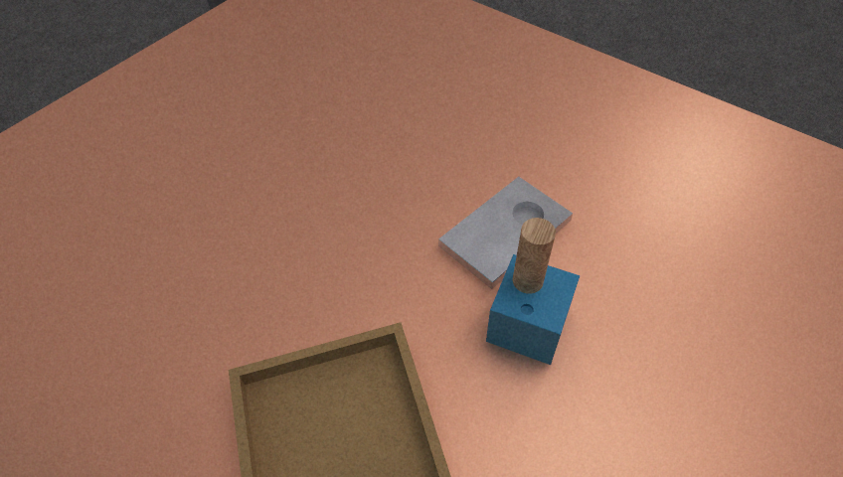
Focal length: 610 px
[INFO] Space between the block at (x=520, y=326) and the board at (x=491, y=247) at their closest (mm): 10
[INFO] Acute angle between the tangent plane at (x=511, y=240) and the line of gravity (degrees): 90
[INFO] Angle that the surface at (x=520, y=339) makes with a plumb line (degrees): 0
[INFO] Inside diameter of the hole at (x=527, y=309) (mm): 11
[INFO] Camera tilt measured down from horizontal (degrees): 52
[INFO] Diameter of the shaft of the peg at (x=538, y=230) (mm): 26
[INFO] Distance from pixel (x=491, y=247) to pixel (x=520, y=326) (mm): 114
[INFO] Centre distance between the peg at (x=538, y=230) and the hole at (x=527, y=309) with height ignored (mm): 29
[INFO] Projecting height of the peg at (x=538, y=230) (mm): 69
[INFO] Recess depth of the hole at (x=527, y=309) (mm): 4
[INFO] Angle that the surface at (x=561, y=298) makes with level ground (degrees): 0
